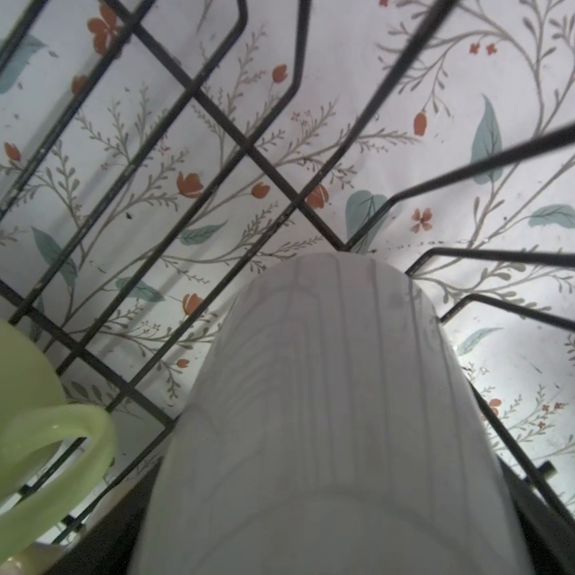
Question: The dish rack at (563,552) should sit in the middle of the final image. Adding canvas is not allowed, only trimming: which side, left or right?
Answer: Left.

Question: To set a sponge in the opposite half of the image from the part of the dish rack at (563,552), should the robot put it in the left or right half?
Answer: Left.

